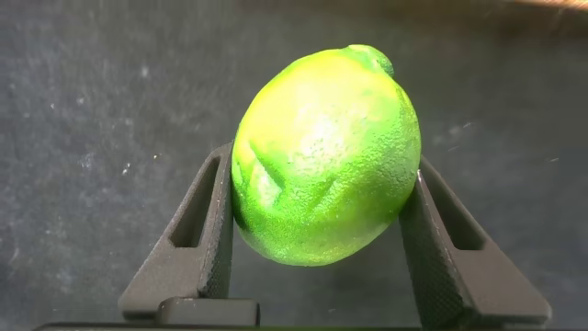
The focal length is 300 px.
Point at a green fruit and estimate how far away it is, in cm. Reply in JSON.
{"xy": [327, 145], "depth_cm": 8.7}
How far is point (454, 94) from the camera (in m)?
0.20
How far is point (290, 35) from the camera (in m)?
0.20
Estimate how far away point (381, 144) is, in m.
0.09
